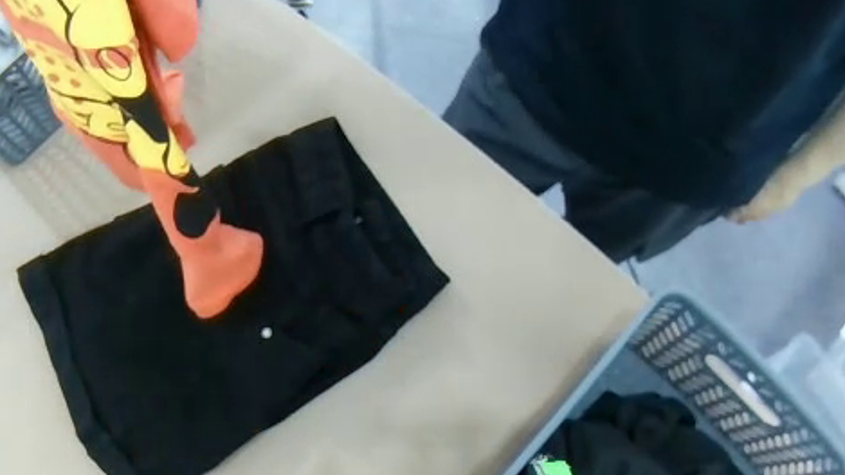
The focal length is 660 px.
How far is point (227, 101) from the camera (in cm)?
61.6
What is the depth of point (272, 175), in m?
0.56
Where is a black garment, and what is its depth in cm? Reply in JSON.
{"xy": [685, 20], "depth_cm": 46.3}
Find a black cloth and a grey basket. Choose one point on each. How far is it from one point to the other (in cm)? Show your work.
Black cloth: at (168, 389), depth ≈ 50.8 cm
Grey basket: at (678, 353), depth ≈ 49.2 cm
Difference across the image ≈ 41.3 cm
Depth difference = 50.8 − 49.2 = 1.6 cm
Total distance = √(difference across the image² + depth difference²) = √(41.3² + 1.6²) = 41.3 cm
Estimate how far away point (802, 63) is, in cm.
41.6
